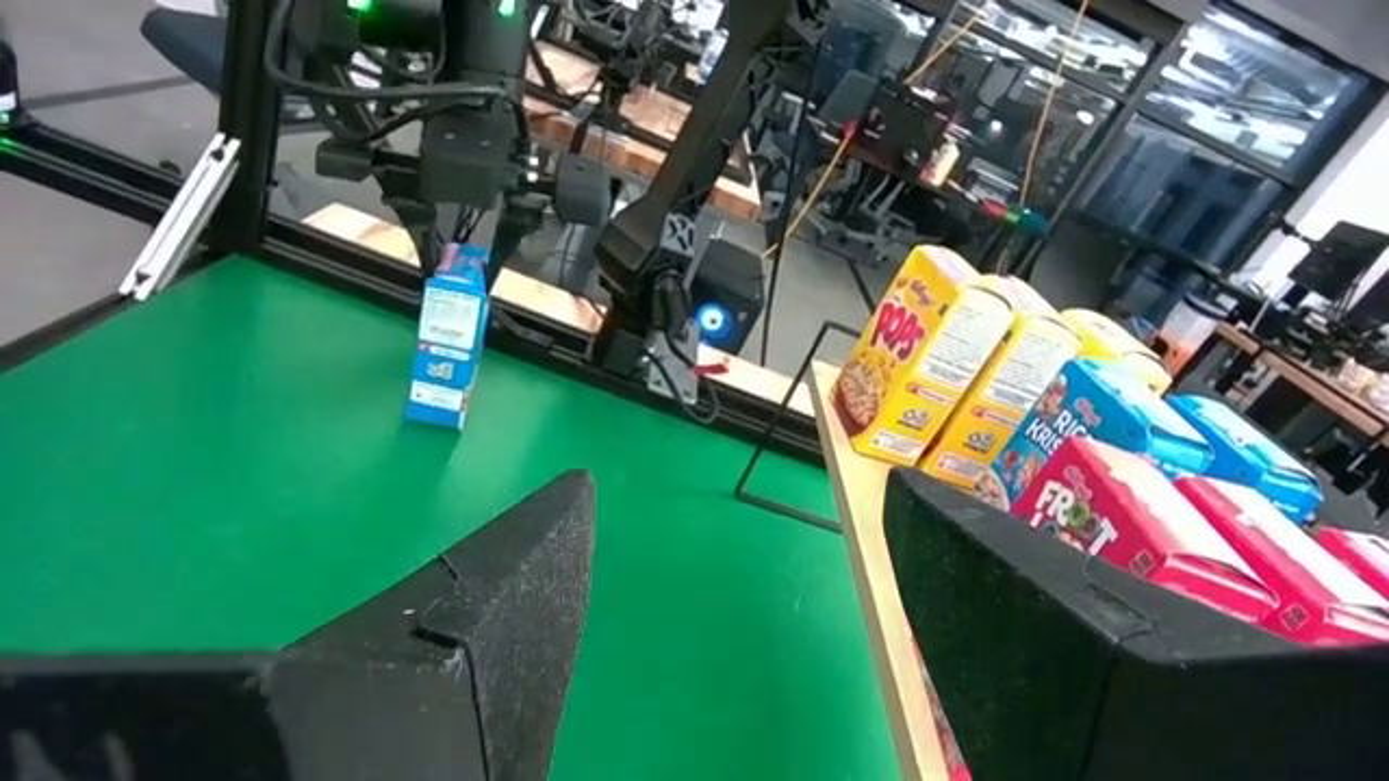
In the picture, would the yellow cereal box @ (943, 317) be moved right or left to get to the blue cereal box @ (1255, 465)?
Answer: right
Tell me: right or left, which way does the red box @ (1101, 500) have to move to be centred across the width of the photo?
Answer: left
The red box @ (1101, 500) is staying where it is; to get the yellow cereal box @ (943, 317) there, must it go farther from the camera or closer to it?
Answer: closer
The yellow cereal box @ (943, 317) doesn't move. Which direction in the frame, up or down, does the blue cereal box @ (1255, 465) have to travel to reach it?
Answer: up
